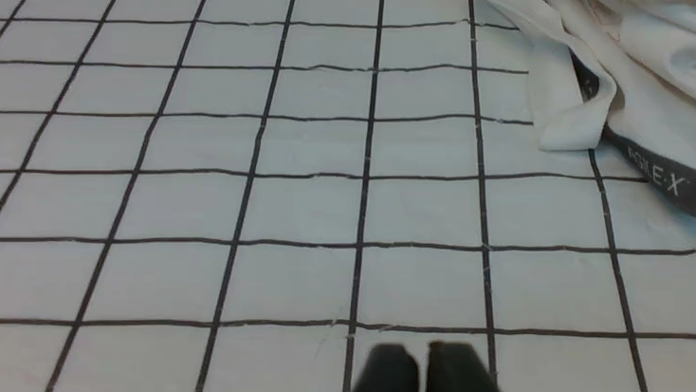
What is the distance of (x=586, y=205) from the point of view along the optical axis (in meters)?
0.327

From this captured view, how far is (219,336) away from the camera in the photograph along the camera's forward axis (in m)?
0.288

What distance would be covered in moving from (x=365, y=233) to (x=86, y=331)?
0.102 m

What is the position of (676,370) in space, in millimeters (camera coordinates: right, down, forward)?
(105, 56, 270)

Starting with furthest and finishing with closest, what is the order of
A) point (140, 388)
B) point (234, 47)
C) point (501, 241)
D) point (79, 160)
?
point (234, 47) > point (79, 160) > point (501, 241) > point (140, 388)

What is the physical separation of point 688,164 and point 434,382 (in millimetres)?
233

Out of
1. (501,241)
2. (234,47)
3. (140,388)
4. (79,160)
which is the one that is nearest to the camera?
(140,388)

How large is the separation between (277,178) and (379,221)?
0.048 metres

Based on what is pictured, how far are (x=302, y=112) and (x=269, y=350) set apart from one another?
5.05 inches

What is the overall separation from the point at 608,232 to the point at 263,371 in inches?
5.43

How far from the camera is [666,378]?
26.8 cm

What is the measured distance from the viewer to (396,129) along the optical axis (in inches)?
14.37

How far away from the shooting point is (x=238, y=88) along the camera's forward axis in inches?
15.40

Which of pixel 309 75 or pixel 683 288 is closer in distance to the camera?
pixel 683 288

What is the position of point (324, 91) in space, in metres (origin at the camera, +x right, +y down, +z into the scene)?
(-0.010, -0.047, 0.388)

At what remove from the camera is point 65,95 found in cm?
39.1

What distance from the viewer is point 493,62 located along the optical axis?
0.400 meters

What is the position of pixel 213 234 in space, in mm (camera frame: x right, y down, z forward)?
(-50, 15, 323)

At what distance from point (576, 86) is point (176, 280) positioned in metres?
0.184

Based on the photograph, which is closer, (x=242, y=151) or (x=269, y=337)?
(x=269, y=337)

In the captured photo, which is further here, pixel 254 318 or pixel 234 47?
pixel 234 47

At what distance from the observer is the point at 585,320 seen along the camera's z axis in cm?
28.6

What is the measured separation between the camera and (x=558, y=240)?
31.4cm
